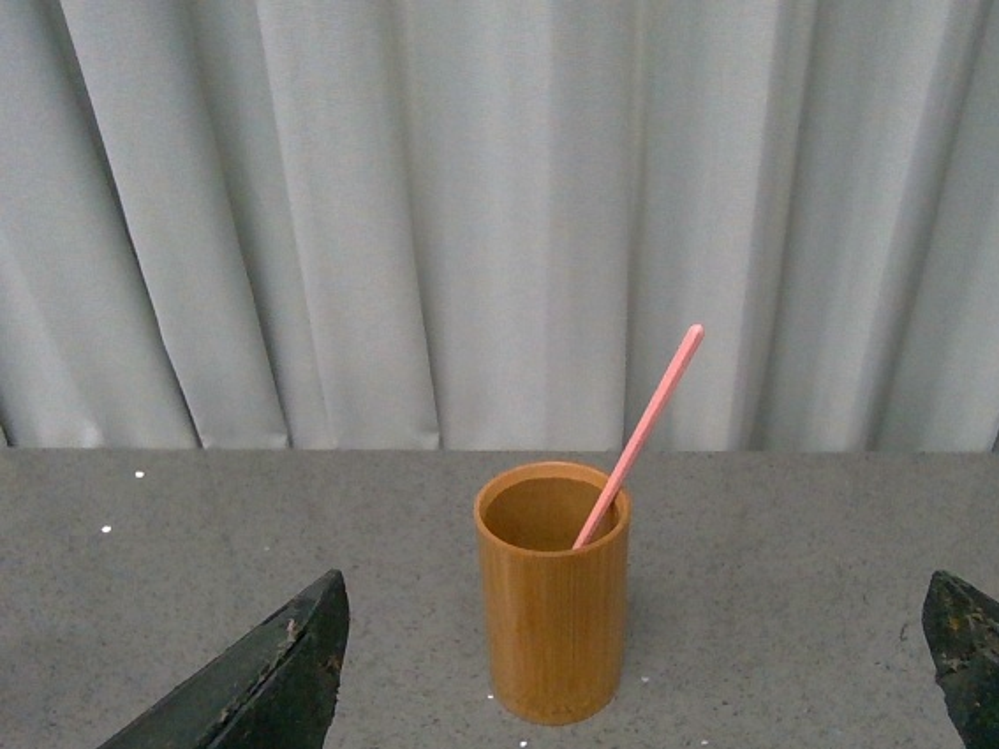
Question: Please work out how wide the cup is. Round it.
Answer: about 3 inches

Question: Compute the real length of the cup. Round it.
Answer: about 6 inches

